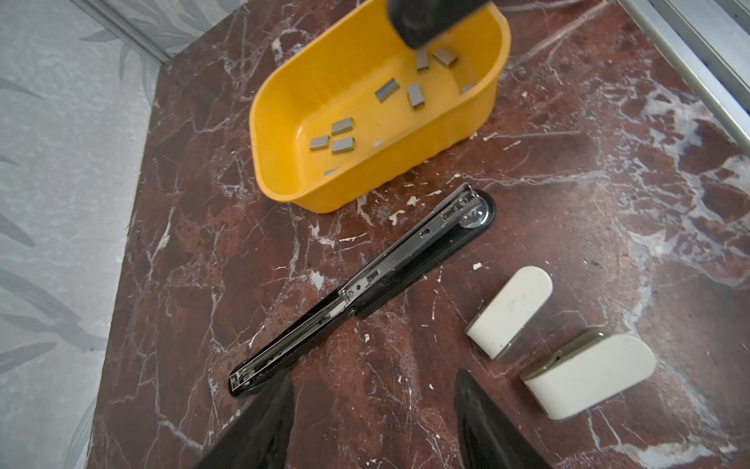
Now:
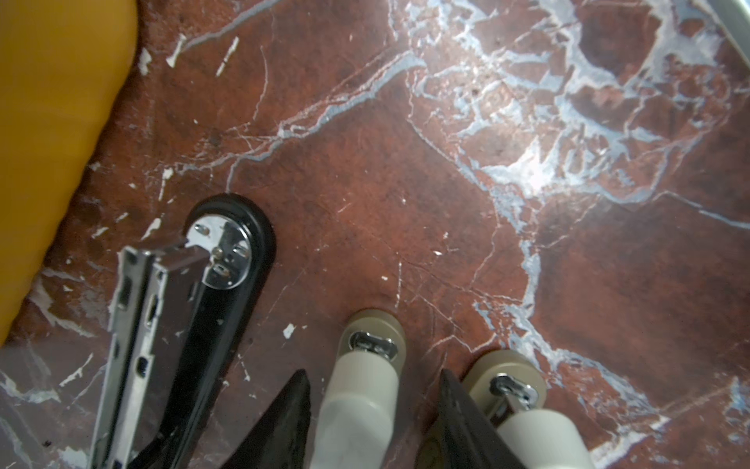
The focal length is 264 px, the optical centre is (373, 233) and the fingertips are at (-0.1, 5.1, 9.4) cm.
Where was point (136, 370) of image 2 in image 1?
[421, 233]
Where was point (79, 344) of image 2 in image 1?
[363, 226]
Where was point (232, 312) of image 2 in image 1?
[459, 239]
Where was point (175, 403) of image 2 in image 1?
[404, 268]
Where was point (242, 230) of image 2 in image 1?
[487, 206]
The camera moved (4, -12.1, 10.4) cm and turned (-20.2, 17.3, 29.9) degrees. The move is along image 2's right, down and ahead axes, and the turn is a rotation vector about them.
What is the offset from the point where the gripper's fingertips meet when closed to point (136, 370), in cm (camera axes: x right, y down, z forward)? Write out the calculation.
Match in image 1: (421, 233)
Lens distortion: small
Corrected for the turn = (421, 233) rotated by (20.2, -17.3, -29.9) degrees = (312, 135)
Parallax in y = 135 − 370 = -235 px
Pixels from centre = 135 − 233 = -98 px
Depth = (focal length × move down − pixels from centre × move ahead) ÷ parallax = (264 × (-12.1) − (-98) × 10.4) ÷ (-235) = (-3194.4 − (-1019.2)) ÷ (-235) = -2175.2 ÷ (-235) = 9.3 cm
Right of the camera ≈ -8.4 cm
Down from the camera ≈ 4.5 cm
From the fingertips = (right, down, depth) − fingertips = (-8.4, 4.5, 9.3) − (-0.1, 5.1, 9.4) = (-8.3, -0.6, -0.1) cm
If I closed now, would that point be between the fingertips? no
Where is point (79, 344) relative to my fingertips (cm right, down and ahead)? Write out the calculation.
Match in image 1: (363, 226)
Lens distortion: small
Corrected for the turn = (363, 226) rotated by (20.2, -17.3, -29.9) degrees = (250, 158)
Parallax in y = 158 − 344 = -186 px
Pixels from centre = 158 − 233 = -75 px
Depth = (focal length × move down − pixels from centre × move ahead) ÷ parallax = (264 × (-12.1) − (-75) × 10.4) ÷ (-186) = (-3194.4 − (-780)) ÷ (-186) = -2414.4 ÷ (-186) = 13.0 cm
Right of the camera ≈ -14.6 cm
Down from the camera ≈ 5.2 cm
From the fingertips = (right, down, depth) − fingertips = (-14.6, 5.2, 13.0) − (-0.1, 5.1, 9.4) = (-14.5, 0.1, 3.6) cm
If I closed now, would that point be between the fingertips? no
